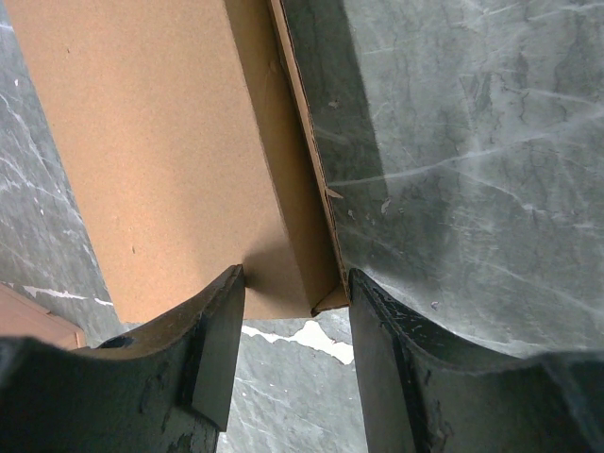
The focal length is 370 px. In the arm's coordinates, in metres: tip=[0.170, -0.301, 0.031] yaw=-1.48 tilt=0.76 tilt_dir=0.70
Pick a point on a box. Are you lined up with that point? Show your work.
Box: at (24, 318)
Where the gripper would land if it went straight down: (304, 275)
Gap right in the image ~ -0.279 m
Gap up in the image ~ -0.098 m
Image right, in the arm's axes = (cos(yaw), sin(yaw)) = (cos(-1.48), sin(-1.48)) = (0.091, -0.996)
Image up, in the arm's axes = (-sin(yaw), cos(yaw)) = (0.996, 0.091)
Move = gap right * image right + gap up * image up = -0.279 * (0.091, -0.996) + (-0.098) * (0.996, 0.091) = (-0.123, 0.269) m
New position = tip + move = (0.170, -0.301) + (-0.123, 0.269) = (0.047, -0.032) m
Distance to move = sqrt((-0.123)**2 + 0.269**2) = 0.296 m
Lined up (within 0.02 m)? 0.296 >= 0.02, so no
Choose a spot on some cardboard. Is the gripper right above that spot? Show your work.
Cardboard: at (168, 106)
Where the gripper would land if it went straight down: (304, 275)
Gap right in the image ~ -0.054 m
Gap up in the image ~ 0.066 m
Image right, in the arm's axes = (cos(yaw), sin(yaw)) = (cos(-1.48), sin(-1.48)) = (0.091, -0.996)
Image up, in the arm's axes = (-sin(yaw), cos(yaw)) = (0.996, 0.091)
Move = gap right * image right + gap up * image up = -0.054 * (0.091, -0.996) + 0.066 * (0.996, 0.091) = (0.061, 0.060) m
New position = tip + move = (0.170, -0.301) + (0.061, 0.060) = (0.231, -0.241) m
Distance to move = sqrt(0.061**2 + 0.060**2) = 0.086 m
Lined up (within 0.02 m)? 0.086 >= 0.02, so no
